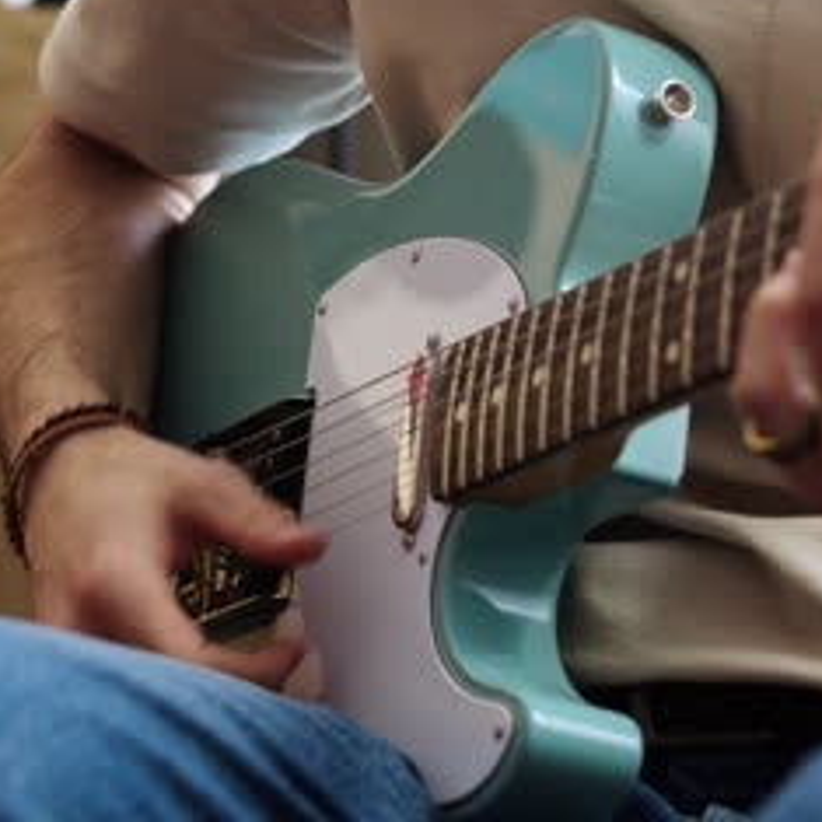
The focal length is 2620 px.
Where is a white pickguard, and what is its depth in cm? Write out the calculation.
Location: (362, 498)
Opposite edges: (390, 253), (438, 799)
Apparent size = √((438 - 390)² + (799 - 253)²) = 548 px
True size ≈ 21.1 cm
Distance from the camera = focal length × true size / apparent size = 2620 × 21.1 / 548 = 100.9 cm
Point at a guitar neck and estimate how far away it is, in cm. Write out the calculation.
Location: (603, 348)
Opposite edges: (428, 459), (799, 225)
Apparent size = √((799 - 428)² + (459 - 225)²) = 439 px
True size ≈ 14.9 cm
Distance from the camera = focal length × true size / apparent size = 2620 × 14.9 / 439 = 88.9 cm
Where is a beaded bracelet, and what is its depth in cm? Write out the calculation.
Location: (43, 449)
Opposite edges: (5, 512), (99, 404)
Apparent size = √((99 - 5)² + (512 - 404)²) = 143 px
True size ≈ 6.3 cm
Distance from the camera = focal length × true size / apparent size = 2620 × 6.3 / 143 = 115.4 cm
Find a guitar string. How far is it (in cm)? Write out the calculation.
Location: (645, 278)
Opposite edges: (225, 452), (799, 187)
Apparent size = √((799 - 225)² + (452 - 187)²) = 632 px
True size ≈ 20.4 cm
Distance from the camera = focal length × true size / apparent size = 2620 × 20.4 / 632 = 84.6 cm
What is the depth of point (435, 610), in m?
0.96
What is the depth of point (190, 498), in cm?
104.4
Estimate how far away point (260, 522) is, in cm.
101.6
